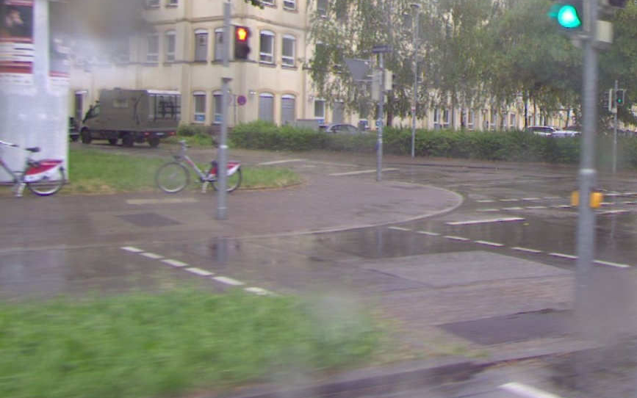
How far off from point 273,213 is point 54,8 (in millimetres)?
6499

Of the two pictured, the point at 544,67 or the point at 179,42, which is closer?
the point at 544,67

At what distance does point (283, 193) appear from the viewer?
15481 mm

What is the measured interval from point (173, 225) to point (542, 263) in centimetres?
575

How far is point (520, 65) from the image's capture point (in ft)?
91.2

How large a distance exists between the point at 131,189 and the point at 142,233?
4.52 meters

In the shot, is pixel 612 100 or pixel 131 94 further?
pixel 131 94

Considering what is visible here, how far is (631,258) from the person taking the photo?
316 inches

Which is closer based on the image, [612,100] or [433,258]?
[433,258]

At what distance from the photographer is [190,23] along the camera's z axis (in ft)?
161

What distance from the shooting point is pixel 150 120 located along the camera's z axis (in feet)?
138

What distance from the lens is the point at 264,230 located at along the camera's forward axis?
11.2 meters

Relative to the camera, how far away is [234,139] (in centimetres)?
4291

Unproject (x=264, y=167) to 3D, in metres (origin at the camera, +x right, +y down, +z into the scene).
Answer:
(-1.40, -0.84, 20.12)

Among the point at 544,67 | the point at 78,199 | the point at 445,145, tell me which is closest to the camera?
the point at 78,199

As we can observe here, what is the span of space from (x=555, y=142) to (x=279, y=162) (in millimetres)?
15554

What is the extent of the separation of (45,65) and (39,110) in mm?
870

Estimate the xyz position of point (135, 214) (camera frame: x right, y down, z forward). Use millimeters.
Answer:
(-2842, 215, 12300)

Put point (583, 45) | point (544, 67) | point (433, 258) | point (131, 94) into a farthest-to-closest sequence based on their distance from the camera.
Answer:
point (131, 94) → point (544, 67) → point (433, 258) → point (583, 45)

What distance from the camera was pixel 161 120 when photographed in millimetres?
42706

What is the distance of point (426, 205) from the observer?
14146mm

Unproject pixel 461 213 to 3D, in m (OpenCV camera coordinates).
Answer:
(2.59, 0.27, 12.98)

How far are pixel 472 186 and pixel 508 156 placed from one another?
267 centimetres
